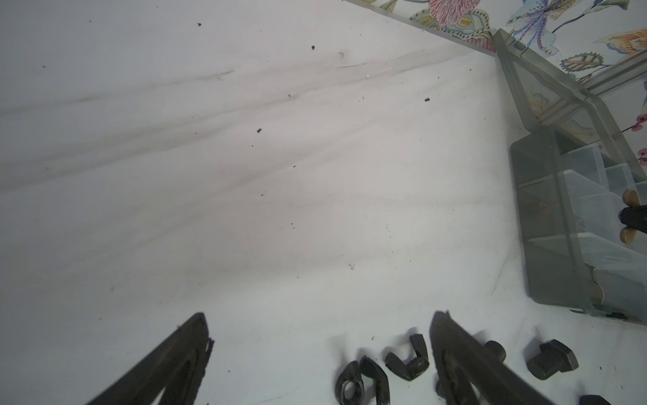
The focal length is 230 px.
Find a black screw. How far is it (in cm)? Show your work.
Pixel: (552, 357)
Edge pixels: (527, 366), (573, 351)
Size in the image = √((573 - 527)² + (366 - 351)²) = 48 px
Actual size ≈ 4.5 cm
Distance from the camera = focal length · actual size / size in the image = 230 · 4.5 / 48 = 21.6 cm
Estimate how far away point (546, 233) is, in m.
0.24
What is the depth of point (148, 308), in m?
0.13
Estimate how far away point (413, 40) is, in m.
0.29
